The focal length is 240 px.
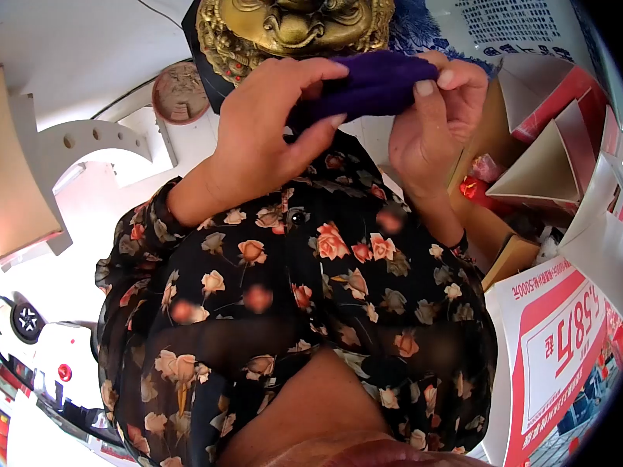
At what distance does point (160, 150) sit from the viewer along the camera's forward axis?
111.9 centimetres

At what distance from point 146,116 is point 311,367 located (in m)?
1.439

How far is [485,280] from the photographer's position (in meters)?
0.520

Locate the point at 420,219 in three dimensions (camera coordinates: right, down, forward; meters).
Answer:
(0.118, -0.014, 0.240)

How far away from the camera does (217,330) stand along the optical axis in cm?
15.4

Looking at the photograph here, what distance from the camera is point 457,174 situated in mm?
728

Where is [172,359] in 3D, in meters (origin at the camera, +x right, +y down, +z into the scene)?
(-0.103, 0.099, 0.143)

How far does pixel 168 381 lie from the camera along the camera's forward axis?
13.1cm

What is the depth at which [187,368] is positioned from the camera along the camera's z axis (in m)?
0.140

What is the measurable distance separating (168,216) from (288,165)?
13.1 centimetres

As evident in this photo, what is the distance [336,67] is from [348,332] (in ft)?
0.607

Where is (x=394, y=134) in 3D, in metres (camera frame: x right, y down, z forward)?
(0.080, -0.092, 0.204)

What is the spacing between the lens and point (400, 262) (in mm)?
192

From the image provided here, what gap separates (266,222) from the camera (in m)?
0.207

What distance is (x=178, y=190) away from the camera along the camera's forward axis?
0.206 meters
